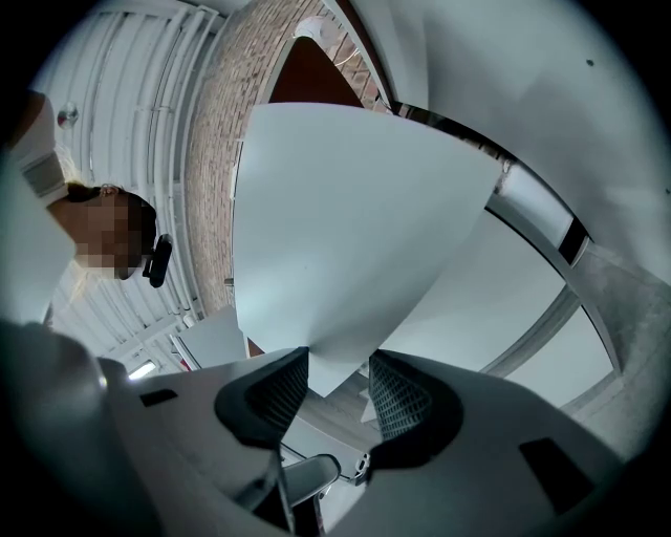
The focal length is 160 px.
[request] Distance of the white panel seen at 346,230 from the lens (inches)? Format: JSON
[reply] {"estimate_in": 2.8}
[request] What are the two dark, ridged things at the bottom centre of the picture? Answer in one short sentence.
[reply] They are the black textured fingertips of the gripper.
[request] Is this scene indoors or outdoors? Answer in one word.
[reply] Indoors
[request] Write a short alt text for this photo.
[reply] Wide-angle gripper view of plain white panels
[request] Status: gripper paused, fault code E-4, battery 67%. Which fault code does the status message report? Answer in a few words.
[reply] Fault code E-4
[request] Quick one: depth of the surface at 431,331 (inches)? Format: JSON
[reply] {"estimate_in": 5.6}
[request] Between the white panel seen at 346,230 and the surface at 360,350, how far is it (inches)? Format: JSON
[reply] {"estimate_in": 2.9}
